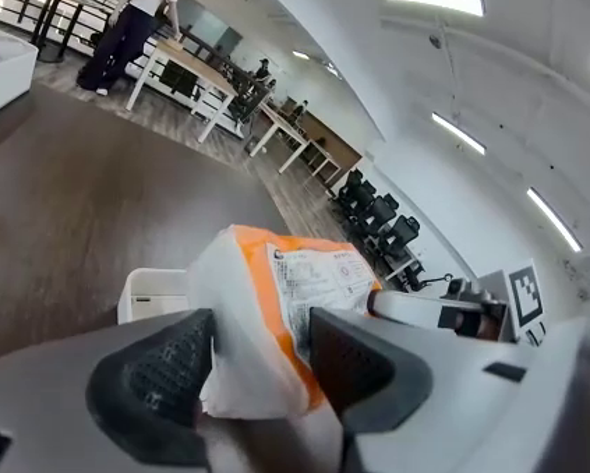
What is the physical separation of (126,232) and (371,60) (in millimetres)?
4743

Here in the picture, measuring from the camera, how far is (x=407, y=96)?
13.618ft

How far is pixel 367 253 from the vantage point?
4.210 m

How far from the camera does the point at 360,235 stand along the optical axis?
435.1 cm

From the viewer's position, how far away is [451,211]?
4.111 metres

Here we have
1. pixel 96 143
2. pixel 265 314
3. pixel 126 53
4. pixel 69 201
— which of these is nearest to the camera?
pixel 265 314

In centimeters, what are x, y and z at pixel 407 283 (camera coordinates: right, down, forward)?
(238.5, 102.8, 429.5)

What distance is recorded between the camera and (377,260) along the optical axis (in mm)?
4271

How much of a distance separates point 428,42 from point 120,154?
432.4 cm

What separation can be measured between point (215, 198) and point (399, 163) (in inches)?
214.62

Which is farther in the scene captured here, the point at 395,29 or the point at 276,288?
the point at 395,29

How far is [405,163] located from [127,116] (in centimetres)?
545.1

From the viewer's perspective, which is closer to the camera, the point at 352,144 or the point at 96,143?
the point at 96,143

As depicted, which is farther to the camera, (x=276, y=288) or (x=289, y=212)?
(x=289, y=212)

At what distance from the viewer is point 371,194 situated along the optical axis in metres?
4.045

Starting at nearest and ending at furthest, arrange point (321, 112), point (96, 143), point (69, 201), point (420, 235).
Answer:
1. point (69, 201)
2. point (96, 143)
3. point (420, 235)
4. point (321, 112)

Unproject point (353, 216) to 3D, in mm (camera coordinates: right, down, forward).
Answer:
(1221, -391, 4353)

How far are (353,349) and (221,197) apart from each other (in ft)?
1.407

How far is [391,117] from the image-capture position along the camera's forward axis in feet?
14.755

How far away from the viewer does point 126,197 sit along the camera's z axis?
24.6cm

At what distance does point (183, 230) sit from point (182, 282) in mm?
135

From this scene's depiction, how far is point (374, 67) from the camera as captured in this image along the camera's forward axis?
10.792 feet

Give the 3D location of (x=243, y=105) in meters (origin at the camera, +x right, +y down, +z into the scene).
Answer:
(-0.901, -2.414, 3.326)
